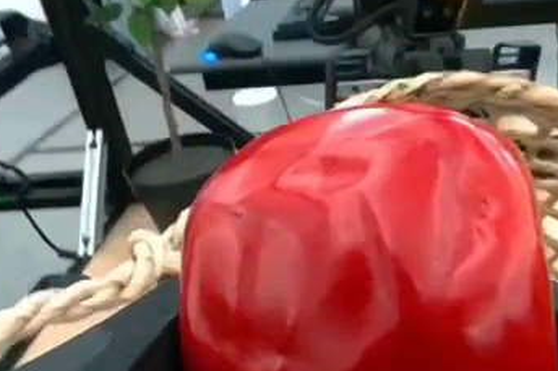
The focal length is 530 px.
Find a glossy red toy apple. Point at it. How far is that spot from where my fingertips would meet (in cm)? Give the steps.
Where the fingertips would meet: pixel (360, 275), depth ≈ 10.9 cm
Glossy red toy apple: pixel (369, 310), depth ≈ 6.7 cm
Ahead = object depth - fingertip depth = 6.7 - 10.9 = -4.2 cm
Right of the fingertips ≈ -0.3 cm
Down from the fingertips ≈ -0.3 cm
Total distance = sqrt(ahead^2 + right^2 + down^2) = sqrt((-4.2)^2 + (-0.3)^2 + (-0.3)^2) = 4.2 cm
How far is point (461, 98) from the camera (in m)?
0.28
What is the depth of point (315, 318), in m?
0.07
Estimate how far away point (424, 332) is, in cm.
6.6
